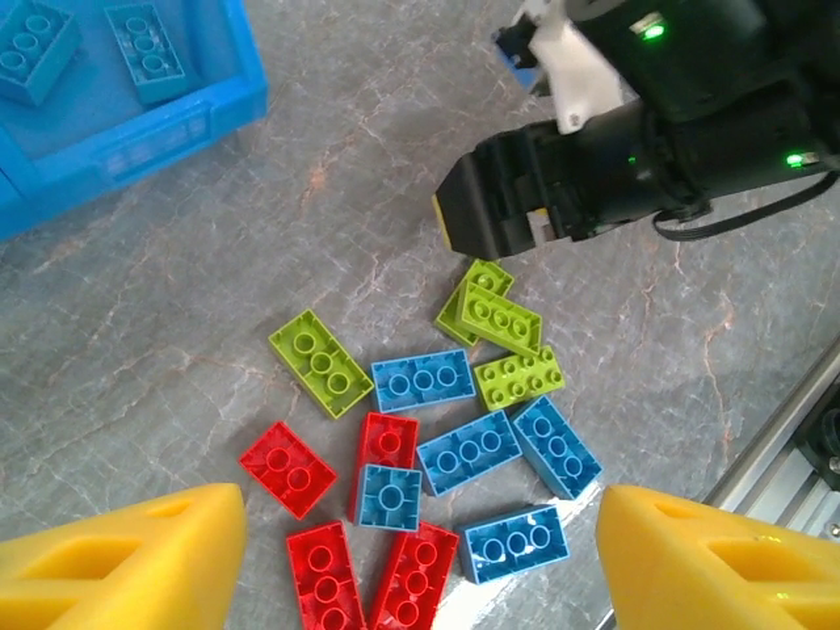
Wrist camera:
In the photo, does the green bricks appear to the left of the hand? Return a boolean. False
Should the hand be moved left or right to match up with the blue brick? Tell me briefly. My answer: right.
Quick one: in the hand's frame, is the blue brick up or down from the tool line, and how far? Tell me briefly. Moving 190 millimetres down aligns it.
